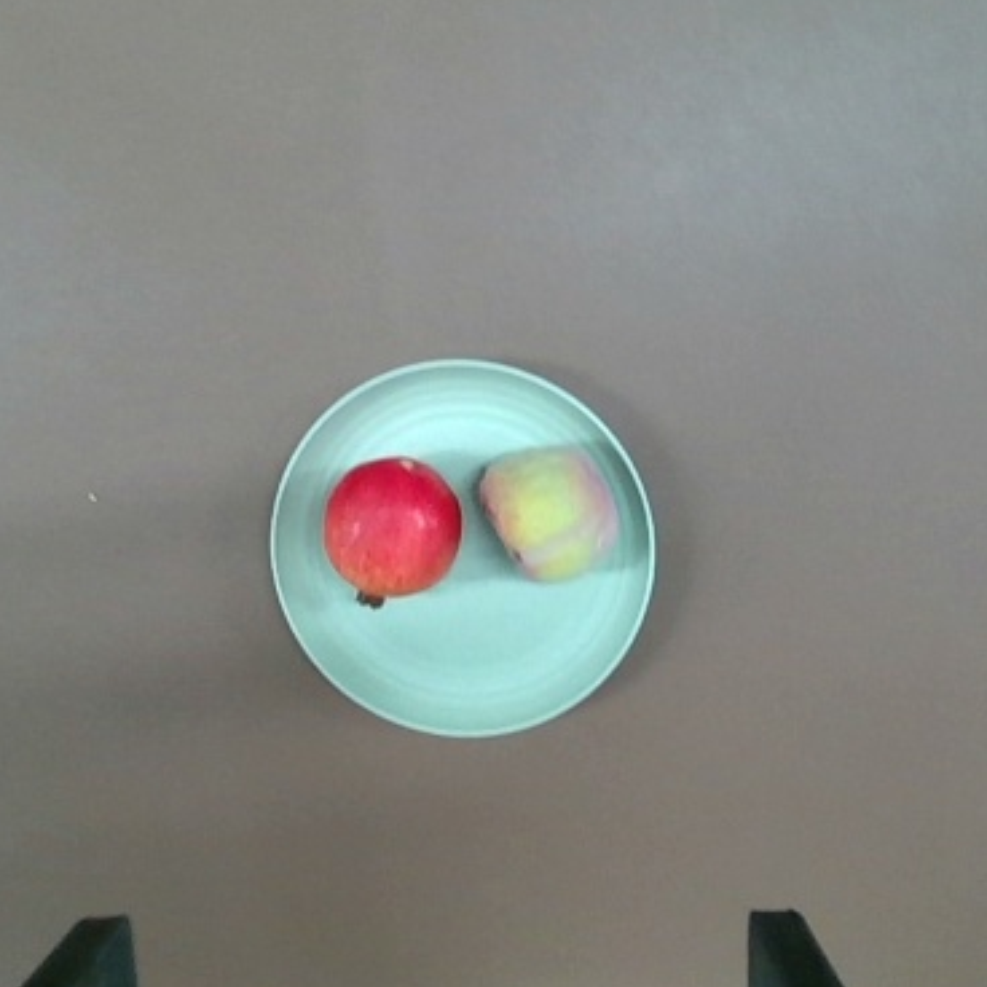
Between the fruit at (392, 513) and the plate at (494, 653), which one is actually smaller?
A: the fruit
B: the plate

A

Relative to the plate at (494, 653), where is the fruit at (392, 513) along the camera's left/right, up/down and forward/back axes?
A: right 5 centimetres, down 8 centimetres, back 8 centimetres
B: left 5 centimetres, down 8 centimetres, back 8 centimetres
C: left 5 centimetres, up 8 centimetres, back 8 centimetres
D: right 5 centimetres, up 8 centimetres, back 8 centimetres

C

